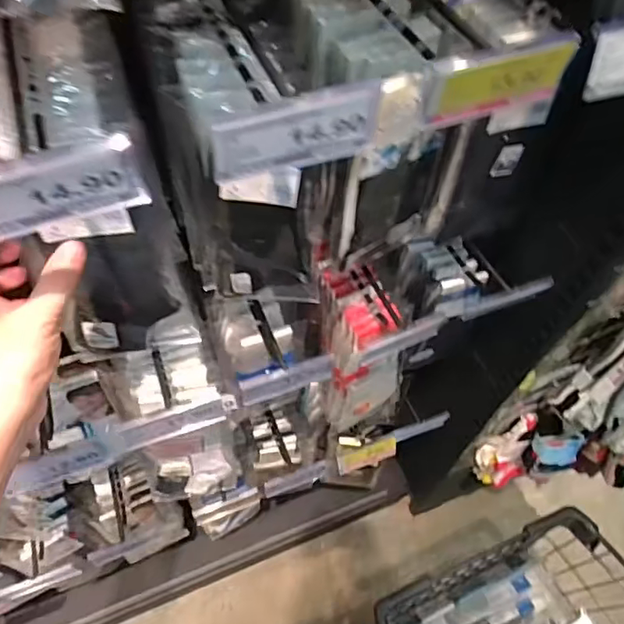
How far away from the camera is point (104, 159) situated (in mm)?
280

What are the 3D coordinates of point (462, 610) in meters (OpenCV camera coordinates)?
(0.207, 0.411, 0.759)

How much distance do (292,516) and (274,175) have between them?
0.938m

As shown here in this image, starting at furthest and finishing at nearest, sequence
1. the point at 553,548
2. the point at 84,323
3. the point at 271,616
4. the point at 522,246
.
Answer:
the point at 271,616 > the point at 553,548 > the point at 522,246 > the point at 84,323

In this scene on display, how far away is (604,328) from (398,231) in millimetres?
325

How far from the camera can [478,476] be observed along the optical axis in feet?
3.300

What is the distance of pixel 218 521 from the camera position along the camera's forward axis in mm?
1010

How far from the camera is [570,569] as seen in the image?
76.5cm

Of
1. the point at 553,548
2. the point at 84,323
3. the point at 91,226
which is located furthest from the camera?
the point at 553,548

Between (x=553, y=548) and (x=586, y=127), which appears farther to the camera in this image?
(x=553, y=548)

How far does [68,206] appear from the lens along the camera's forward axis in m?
0.294

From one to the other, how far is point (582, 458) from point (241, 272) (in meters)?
0.757

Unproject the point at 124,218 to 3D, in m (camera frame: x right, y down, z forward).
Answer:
(-0.141, -0.070, 0.415)

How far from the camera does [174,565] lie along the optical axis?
1144 mm

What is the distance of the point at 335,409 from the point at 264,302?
206mm

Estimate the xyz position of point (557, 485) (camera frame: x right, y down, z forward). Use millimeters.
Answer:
(590, 417, 1324)

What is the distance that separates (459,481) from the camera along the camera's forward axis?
1.216m

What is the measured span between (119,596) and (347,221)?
984mm

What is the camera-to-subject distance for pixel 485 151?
0.529m

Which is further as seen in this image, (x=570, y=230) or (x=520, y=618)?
(x=520, y=618)

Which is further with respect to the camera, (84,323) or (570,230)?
(570,230)

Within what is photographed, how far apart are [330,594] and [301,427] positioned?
0.497 metres

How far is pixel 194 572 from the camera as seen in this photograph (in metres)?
1.150
